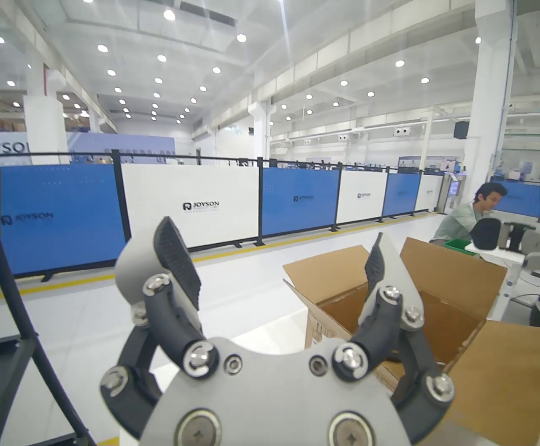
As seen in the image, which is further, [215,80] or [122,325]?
[215,80]

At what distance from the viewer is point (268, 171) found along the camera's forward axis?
102.88 inches

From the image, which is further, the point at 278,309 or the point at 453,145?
the point at 453,145

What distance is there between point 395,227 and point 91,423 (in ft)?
14.22

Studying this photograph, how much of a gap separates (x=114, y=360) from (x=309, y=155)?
7.91 metres

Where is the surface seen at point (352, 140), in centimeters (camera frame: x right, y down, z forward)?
(283.2, -307.5, 744.1)

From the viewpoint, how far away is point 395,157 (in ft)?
21.96

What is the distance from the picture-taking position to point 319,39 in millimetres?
5477

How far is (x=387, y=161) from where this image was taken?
6.86m

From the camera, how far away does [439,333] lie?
0.46 meters

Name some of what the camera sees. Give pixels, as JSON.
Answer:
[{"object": "box", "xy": [421, 296]}]

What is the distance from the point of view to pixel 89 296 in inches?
62.32

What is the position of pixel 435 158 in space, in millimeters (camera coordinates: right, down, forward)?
(4571, -1854, 5595)

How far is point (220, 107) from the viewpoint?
7.22 m

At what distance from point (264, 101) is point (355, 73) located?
3.17 metres

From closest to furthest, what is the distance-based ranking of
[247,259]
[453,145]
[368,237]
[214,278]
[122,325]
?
1. [122,325]
2. [214,278]
3. [247,259]
4. [368,237]
5. [453,145]

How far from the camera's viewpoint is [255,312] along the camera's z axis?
1.51 m

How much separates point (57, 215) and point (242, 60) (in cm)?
644.3
